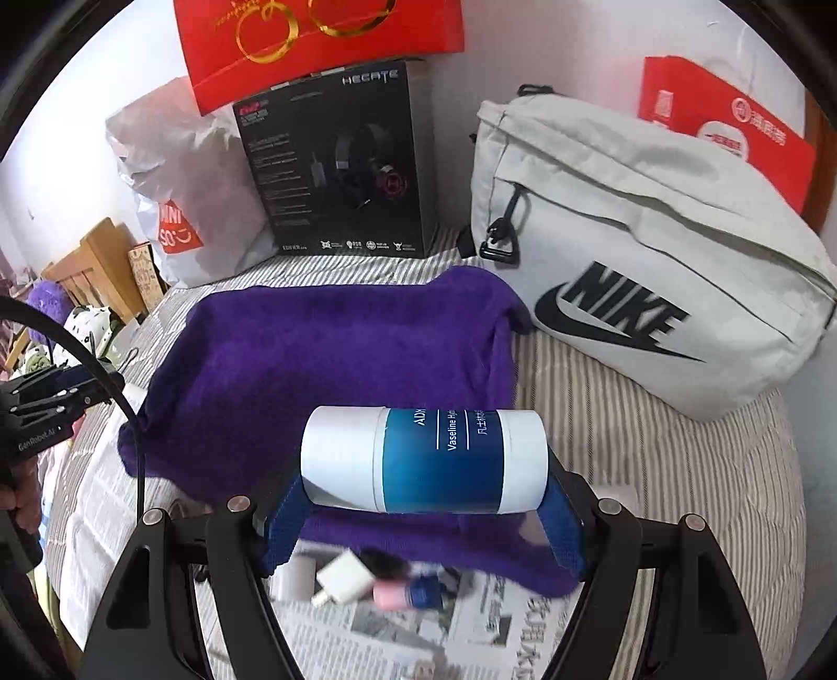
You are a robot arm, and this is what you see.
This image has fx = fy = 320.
**Question:** Do you know how wide the blue label is? Give it in cm. Answer in JSON.
**Answer:** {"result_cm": 3.3}

**Question:** camera to the purple towel near (x=257, y=357) distance pls
Give it in cm. Answer in JSON.
**Answer:** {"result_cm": 28.8}

